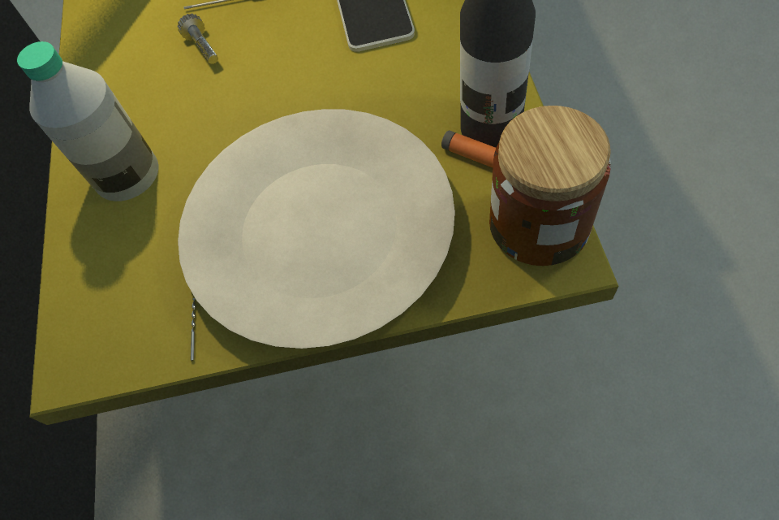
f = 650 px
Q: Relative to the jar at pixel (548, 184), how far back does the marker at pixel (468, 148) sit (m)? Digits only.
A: 0.143
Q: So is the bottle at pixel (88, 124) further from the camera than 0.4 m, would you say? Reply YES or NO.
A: YES
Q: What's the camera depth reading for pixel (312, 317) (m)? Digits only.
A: 0.548
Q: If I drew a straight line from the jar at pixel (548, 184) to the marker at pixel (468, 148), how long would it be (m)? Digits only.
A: 0.156
